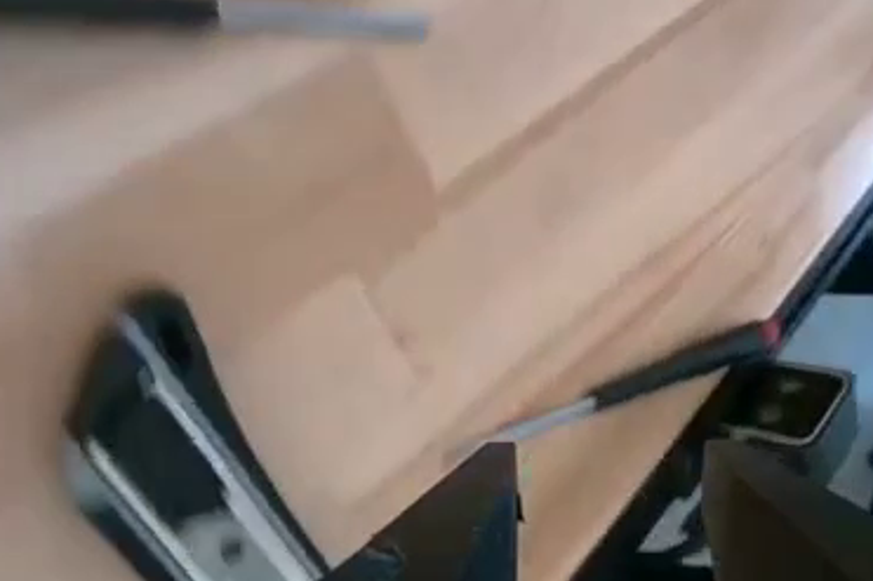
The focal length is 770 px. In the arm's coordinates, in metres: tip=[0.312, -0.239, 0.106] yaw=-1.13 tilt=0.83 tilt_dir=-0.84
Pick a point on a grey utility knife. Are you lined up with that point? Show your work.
Grey utility knife: at (165, 499)
Spot straight below the gripper: (254, 382)
Offset right in the picture ≈ -0.029 m
Offset up in the picture ≈ -0.019 m
Picture right, in the arm's axes = (cos(yaw), sin(yaw)) = (cos(-1.13), sin(-1.13)) = (0.427, -0.904)
Picture up, in the arm's axes = (-sin(yaw), cos(yaw)) = (0.904, 0.427)
Move = offset right × picture right + offset up × picture up = -0.029 × (0.427, -0.904) + (-0.019) × (0.904, 0.427) = (-0.030, 0.018) m
New position = tip + move = (0.312, -0.239) + (-0.030, 0.018) = (0.282, -0.221) m
Distance to move = √((-0.030)² + 0.018²) = 0.035 m
Lined up (within 0.02 m)? 0.035 ≥ 0.02, so no
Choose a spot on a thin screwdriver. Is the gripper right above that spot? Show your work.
Thin screwdriver: at (638, 375)
Spot straight below the gripper: (254, 382)
Offset right in the picture ≈ 0.141 m
Offset up in the picture ≈ -0.015 m
Picture right, in the arm's axes = (cos(yaw), sin(yaw)) = (cos(-1.13), sin(-1.13)) = (0.427, -0.904)
Picture up, in the arm's axes = (-sin(yaw), cos(yaw)) = (0.904, 0.427)
Move = offset right × picture right + offset up × picture up = 0.141 × (0.427, -0.904) + (-0.015) × (0.904, 0.427) = (0.047, -0.134) m
New position = tip + move = (0.312, -0.239) + (0.047, -0.134) = (0.359, -0.373) m
Distance to move = √(0.047² + (-0.134)²) = 0.142 m
Lined up (within 0.02 m)? 0.142 ≥ 0.02, so no
